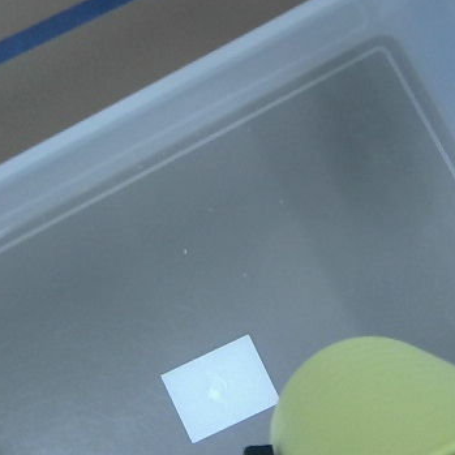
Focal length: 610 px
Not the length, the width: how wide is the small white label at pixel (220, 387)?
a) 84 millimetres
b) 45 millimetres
b) 45 millimetres

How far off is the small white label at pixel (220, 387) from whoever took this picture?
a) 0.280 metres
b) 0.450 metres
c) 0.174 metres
a) 0.280 metres

